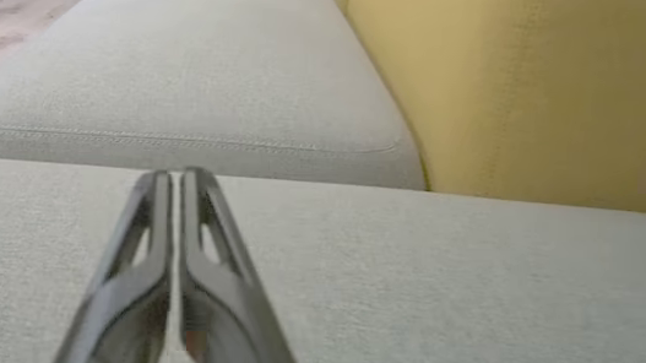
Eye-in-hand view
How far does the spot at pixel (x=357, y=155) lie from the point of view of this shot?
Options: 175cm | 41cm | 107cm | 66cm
66cm
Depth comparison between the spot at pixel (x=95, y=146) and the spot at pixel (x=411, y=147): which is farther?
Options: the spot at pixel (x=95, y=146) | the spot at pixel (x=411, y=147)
the spot at pixel (x=411, y=147)
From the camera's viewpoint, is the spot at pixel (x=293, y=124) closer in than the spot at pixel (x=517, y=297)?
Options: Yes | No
No
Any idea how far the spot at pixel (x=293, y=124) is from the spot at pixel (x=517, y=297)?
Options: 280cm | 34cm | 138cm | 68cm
34cm
